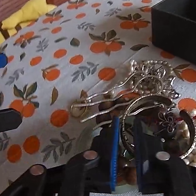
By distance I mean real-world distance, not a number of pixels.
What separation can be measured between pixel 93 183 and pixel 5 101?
190 millimetres

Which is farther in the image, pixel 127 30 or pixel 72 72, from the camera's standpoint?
pixel 127 30

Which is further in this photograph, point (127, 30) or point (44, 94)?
point (127, 30)

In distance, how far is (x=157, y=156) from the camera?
76mm

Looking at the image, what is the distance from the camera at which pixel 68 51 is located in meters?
0.243

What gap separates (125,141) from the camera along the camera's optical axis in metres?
0.122

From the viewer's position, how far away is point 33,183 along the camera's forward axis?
6.5cm

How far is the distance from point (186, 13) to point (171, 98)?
17.6 centimetres

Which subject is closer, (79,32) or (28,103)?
(28,103)

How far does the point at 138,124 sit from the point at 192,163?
0.055 m

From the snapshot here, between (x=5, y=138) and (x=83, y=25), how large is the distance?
21.8cm

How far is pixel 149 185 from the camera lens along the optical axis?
67 mm

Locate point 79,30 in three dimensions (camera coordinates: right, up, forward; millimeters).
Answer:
(-34, 111, 273)

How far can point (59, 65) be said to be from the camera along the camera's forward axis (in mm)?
228

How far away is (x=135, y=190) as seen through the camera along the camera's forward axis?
0.398ft

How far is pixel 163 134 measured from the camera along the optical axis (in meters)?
0.131

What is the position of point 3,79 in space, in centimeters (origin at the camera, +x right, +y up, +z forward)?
(-15.0, 2.4, 24.0)

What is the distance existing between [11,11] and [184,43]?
852mm

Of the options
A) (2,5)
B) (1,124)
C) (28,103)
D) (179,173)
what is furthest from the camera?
(2,5)

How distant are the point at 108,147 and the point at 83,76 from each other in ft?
0.428

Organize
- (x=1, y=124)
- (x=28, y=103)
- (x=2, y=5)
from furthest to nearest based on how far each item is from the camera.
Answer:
(x=2, y=5) > (x=28, y=103) > (x=1, y=124)

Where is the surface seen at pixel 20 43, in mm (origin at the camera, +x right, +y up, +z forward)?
(-150, 97, 294)

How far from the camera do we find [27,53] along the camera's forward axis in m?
0.267
